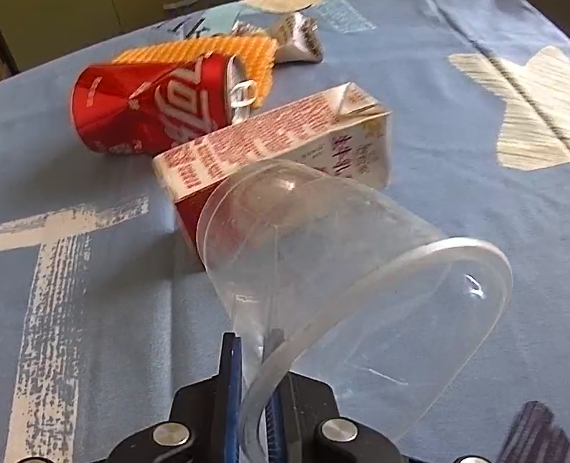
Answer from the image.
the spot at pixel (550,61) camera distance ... 340mm
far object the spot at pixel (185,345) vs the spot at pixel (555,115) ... The spot at pixel (555,115)
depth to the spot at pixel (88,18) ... 1258mm
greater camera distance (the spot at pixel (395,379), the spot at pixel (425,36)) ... The spot at pixel (425,36)
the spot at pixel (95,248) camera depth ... 236mm
